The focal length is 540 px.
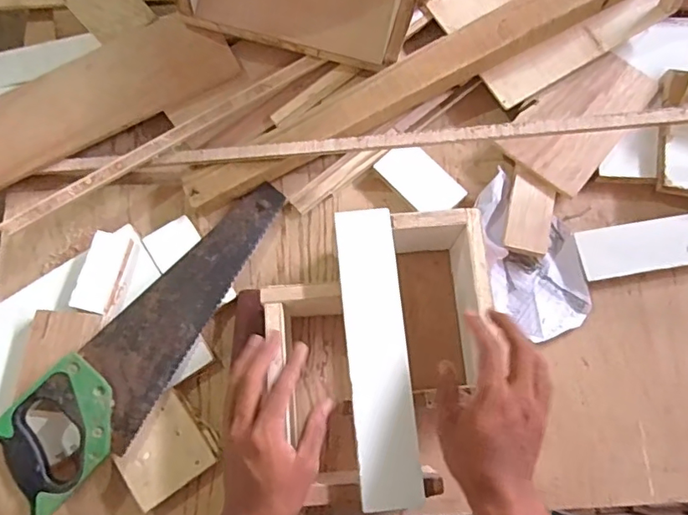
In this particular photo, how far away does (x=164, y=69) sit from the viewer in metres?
0.742

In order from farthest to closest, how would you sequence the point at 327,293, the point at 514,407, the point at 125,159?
the point at 125,159, the point at 327,293, the point at 514,407

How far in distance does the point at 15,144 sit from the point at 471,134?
1.910ft

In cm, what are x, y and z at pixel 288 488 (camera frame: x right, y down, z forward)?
(-4.8, 19.8, 46.6)

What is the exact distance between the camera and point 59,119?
0.721 metres

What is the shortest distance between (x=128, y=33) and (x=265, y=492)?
2.091ft

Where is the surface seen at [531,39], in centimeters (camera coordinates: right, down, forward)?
(24.6, -28.6, 71.4)

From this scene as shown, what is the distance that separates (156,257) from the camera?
2.238 ft

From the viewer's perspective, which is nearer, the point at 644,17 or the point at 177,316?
the point at 177,316

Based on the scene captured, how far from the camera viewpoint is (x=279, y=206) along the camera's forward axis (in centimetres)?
70.7

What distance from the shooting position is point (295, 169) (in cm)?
73.0

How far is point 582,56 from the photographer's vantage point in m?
0.720

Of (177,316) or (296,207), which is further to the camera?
(296,207)

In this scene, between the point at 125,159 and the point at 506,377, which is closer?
the point at 506,377

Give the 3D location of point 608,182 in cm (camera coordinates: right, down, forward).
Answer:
(34.3, -9.7, 70.8)

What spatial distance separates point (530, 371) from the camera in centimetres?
48.2

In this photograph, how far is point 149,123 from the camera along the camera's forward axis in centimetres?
75.5

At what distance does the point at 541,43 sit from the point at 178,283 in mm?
574

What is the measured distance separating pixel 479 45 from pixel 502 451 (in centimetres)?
50.3

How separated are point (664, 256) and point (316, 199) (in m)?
0.440

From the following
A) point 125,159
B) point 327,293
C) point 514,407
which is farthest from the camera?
point 125,159

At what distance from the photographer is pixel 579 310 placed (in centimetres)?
66.7

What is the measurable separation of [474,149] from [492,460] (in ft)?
1.406
